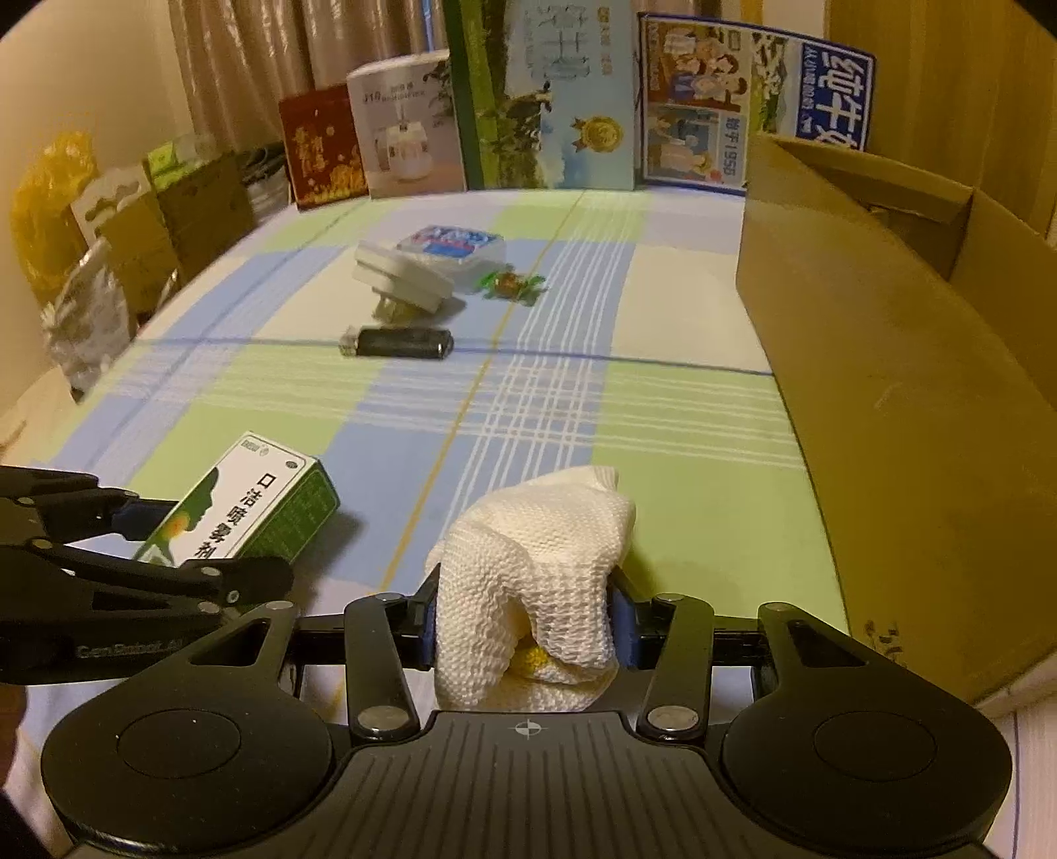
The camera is 18.3 cm above the table.
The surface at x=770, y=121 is 10.6 cm above the table.
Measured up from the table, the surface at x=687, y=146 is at 5.7 cm.
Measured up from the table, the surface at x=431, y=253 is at 2.9 cm.
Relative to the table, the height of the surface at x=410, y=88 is 14.5 cm.
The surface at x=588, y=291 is 0.0 cm above the table.
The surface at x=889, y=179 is 11.6 cm above the table.
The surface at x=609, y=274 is 0.0 cm above the table.
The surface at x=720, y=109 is 11.0 cm above the table.
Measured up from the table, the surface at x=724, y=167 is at 3.7 cm.
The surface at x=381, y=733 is 12.0 cm above the table.
